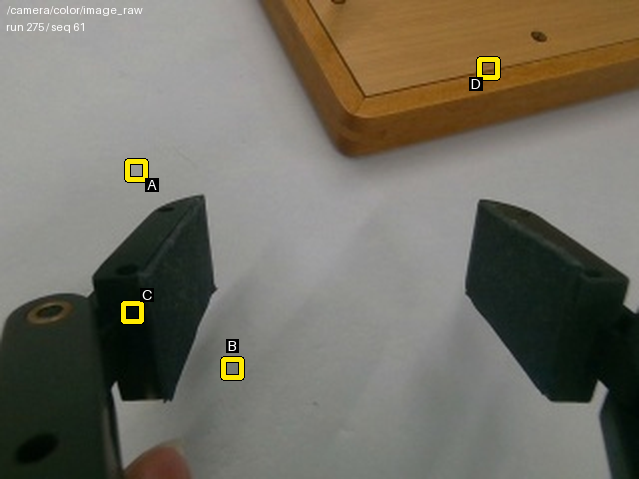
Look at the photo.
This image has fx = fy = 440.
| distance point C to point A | 0.084 meters |
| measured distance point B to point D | 0.129 meters |
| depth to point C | 0.072 meters |
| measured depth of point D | 0.151 meters |
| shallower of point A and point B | point B |
